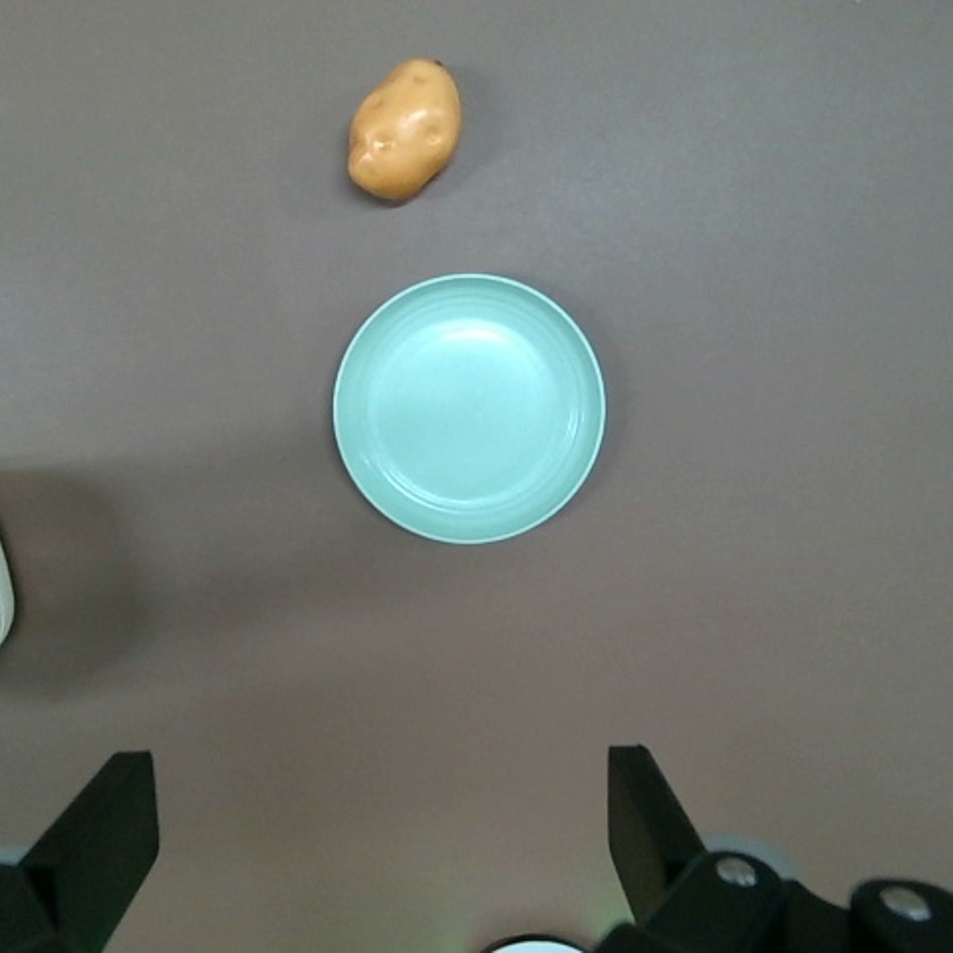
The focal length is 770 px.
Distance, please: fingertips to the plate located at (471, 392). Measure in inches. No need to be exact. Return JSON.
=> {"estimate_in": 17}
How far in the gripper's pointing direction does the potato lie beyond the fingertips? Measure in inches. No need to be exact. Return JSON.
=> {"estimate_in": 15}
